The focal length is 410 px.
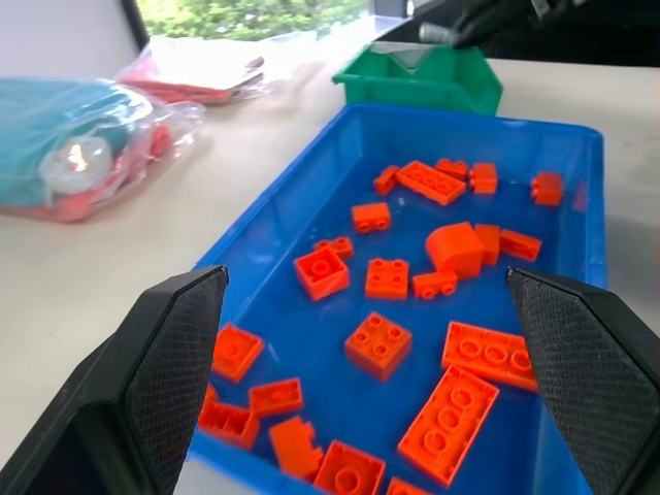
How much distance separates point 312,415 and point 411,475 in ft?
0.20

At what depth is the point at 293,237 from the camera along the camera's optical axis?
338mm

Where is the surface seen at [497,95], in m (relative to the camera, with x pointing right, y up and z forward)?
(0.194, 0.178, 0.462)

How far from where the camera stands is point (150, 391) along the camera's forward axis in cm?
6.2

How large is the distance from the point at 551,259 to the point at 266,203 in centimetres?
21.3

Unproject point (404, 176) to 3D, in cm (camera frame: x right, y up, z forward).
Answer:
(7.0, 6.7, 37.1)

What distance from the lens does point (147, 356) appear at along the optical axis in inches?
2.43

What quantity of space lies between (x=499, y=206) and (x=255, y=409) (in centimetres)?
25.5

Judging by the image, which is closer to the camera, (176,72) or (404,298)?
(404,298)

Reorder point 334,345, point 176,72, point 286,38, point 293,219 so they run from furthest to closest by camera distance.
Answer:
point 286,38, point 176,72, point 293,219, point 334,345

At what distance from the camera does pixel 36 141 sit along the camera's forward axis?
14.72 inches

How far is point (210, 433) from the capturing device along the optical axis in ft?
0.70

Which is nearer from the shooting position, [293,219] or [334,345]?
[334,345]

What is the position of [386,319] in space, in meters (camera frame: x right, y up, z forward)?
(0.039, -0.047, 0.276)

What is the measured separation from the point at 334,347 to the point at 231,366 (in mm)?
66

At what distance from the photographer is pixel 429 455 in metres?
0.20

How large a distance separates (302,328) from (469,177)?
0.700 ft

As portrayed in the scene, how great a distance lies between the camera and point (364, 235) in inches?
13.34

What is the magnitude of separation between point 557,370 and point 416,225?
265 mm

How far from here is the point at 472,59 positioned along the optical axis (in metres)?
0.46

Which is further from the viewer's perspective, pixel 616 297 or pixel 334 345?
pixel 334 345

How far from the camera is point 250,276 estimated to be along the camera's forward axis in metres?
0.29

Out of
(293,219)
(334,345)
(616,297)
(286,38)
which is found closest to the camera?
(616,297)
